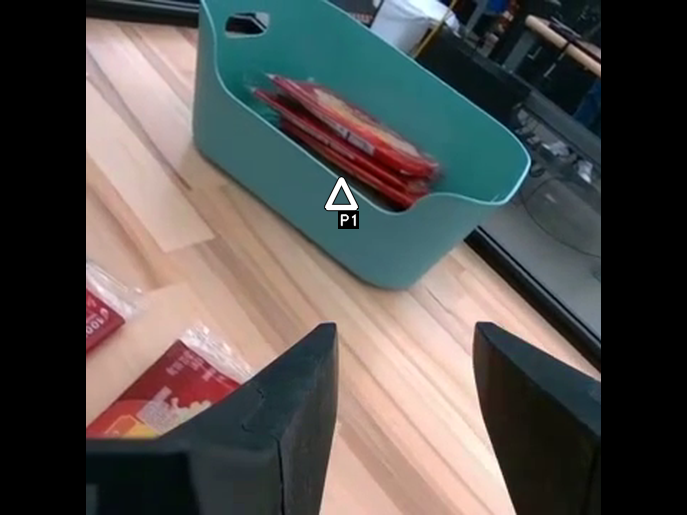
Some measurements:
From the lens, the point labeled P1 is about 13.3 in away.
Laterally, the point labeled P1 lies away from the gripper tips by 1.2 in to the left.
